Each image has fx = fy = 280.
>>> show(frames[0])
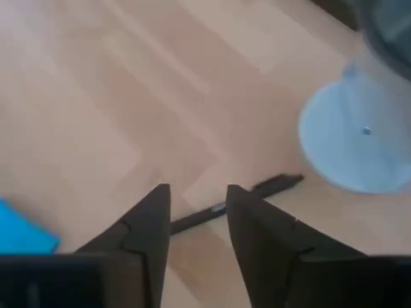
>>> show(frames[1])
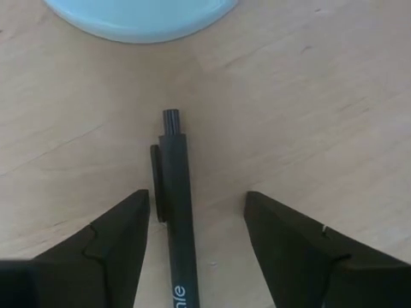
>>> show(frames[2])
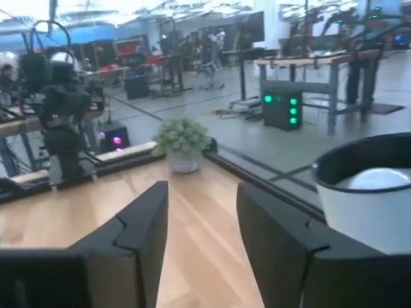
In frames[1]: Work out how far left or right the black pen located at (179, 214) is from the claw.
Left by 0.4 inches.
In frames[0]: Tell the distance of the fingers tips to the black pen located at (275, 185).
Approximately 5.7 inches.
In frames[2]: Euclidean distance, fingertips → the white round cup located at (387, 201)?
Approximately 7.2 inches.
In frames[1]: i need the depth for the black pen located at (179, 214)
Approximately 4.1 inches.
